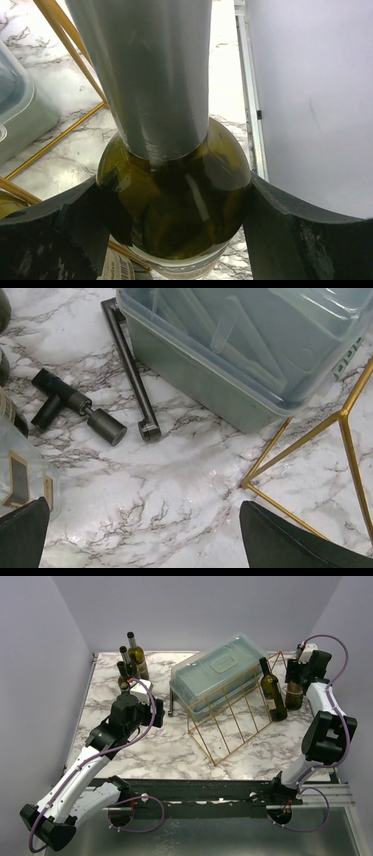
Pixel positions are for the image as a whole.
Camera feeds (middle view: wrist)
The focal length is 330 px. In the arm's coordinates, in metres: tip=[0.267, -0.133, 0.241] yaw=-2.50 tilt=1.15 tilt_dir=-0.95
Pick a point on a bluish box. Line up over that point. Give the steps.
Bluish box: pixel (255, 338)
Spot straight below the gripper: (140, 539)
Gap right in the picture ~ 0.090 m
Gap up in the picture ~ 0.150 m
Picture right, in the arm's axes = (cos(yaw), sin(yaw)) = (cos(-2.50), sin(-2.50)) = (-0.801, -0.598)
Picture up, in the arm's axes = (-sin(yaw), cos(yaw)) = (0.598, -0.801)
Move = gap right * picture right + gap up * picture up = 0.090 * (-0.801, -0.598) + 0.150 * (0.598, -0.801) = (0.018, -0.174) m
New position = tip + move = (0.267, -0.133) + (0.018, -0.174) = (0.285, -0.307) m
Distance to move = sqrt(0.018**2 + (-0.174)**2) = 0.175 m
Lined up before moving (within 0.02 m)? 0.175 >= 0.02, so no
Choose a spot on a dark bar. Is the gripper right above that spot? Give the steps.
Dark bar: pixel (131, 363)
Spot straight below the gripper: (140, 539)
Gap right in the picture ~ -0.015 m
Gap up in the picture ~ 0.204 m
Picture right, in the arm's axes = (cos(yaw), sin(yaw)) = (cos(-2.50), sin(-2.50)) = (-0.801, -0.598)
Picture up, in the arm's axes = (-sin(yaw), cos(yaw)) = (0.598, -0.801)
Move = gap right * picture right + gap up * picture up = -0.015 * (-0.801, -0.598) + 0.204 * (0.598, -0.801) = (0.134, -0.154) m
New position = tip + move = (0.267, -0.133) + (0.134, -0.154) = (0.401, -0.287) m
Distance to move = sqrt(0.134**2 + (-0.154)**2) = 0.204 m
Lined up (within 0.02 m)? 0.204 >= 0.02, so no
